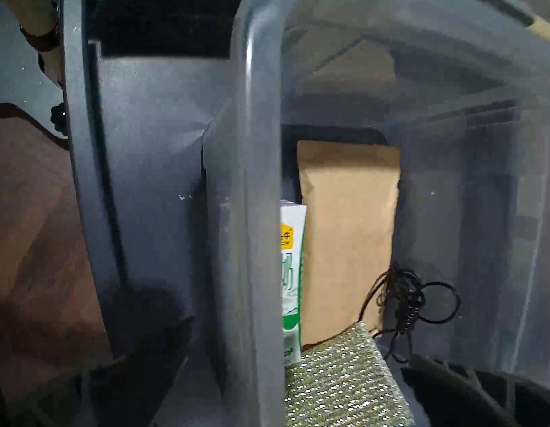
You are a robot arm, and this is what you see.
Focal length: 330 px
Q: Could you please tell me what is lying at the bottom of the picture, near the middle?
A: It is a shiny, silvery-gold item with a textured surface.
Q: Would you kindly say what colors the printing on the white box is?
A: Green and yellow
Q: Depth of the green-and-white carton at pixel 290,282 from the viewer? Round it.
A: 0.24 m.
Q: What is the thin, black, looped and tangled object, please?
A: A cable or cord
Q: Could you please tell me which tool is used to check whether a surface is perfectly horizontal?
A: A spirit level
